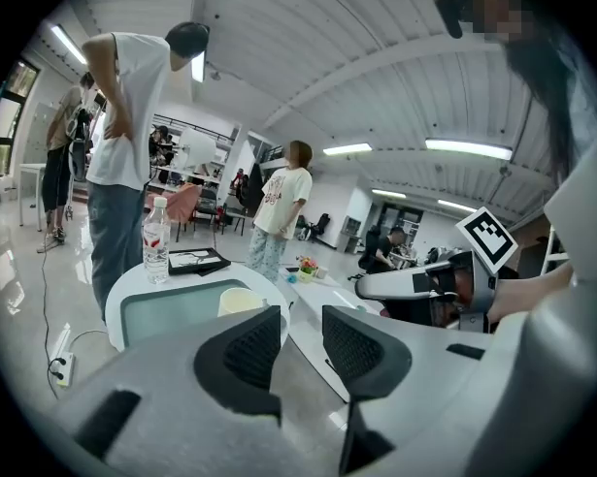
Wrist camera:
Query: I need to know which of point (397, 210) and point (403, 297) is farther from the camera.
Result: Point (397, 210).
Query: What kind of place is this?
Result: An indoor workspace or lab
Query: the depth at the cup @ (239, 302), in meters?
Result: 0.25 metres.
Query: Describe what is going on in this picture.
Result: A wide fisheye view shows a bright, open room with several people standing or sitting around. In front are the dark jaws of a gripper, near a small white table holding a bottle, a pale cup and a dark flat item. On the right, someone is holding another device with a black and white square marker on it.
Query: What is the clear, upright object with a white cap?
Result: It is a plastic bottle.
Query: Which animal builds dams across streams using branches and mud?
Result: The beaver
